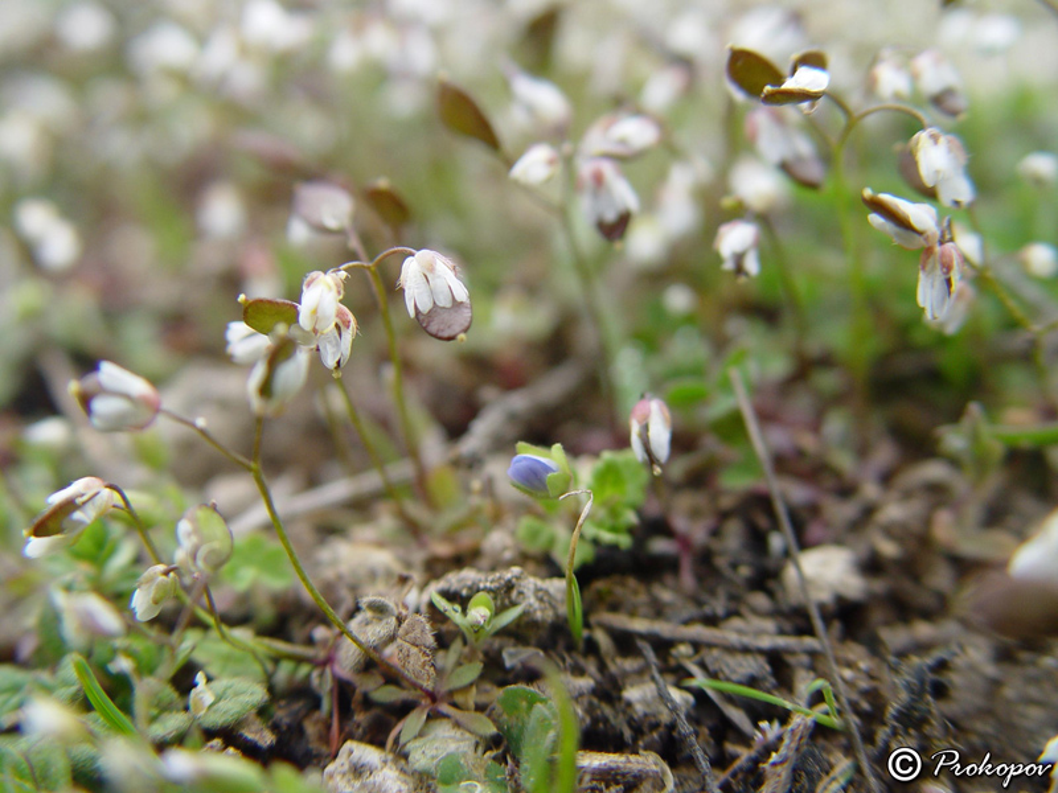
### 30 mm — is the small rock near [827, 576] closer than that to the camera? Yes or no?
No.

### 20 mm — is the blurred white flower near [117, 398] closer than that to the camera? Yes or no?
No.

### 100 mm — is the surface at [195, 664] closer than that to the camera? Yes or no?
Yes.

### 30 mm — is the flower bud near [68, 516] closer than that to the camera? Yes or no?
No.

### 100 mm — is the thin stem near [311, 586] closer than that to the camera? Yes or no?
Yes.

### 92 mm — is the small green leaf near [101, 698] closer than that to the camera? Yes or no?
Yes.

